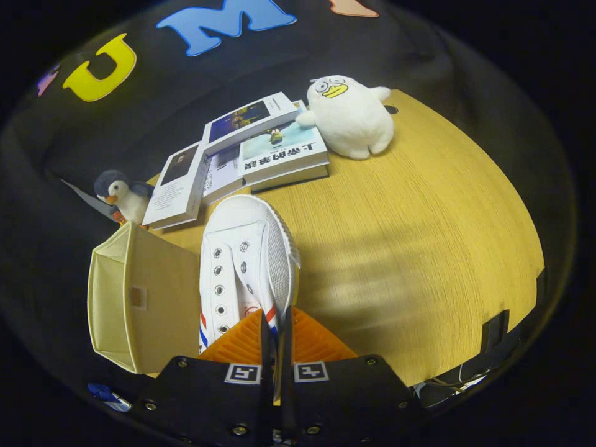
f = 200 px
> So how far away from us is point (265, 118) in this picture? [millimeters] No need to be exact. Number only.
380
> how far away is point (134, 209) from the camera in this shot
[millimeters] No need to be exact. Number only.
422
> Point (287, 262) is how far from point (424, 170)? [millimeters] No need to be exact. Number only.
339
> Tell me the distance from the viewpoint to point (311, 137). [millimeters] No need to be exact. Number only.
344
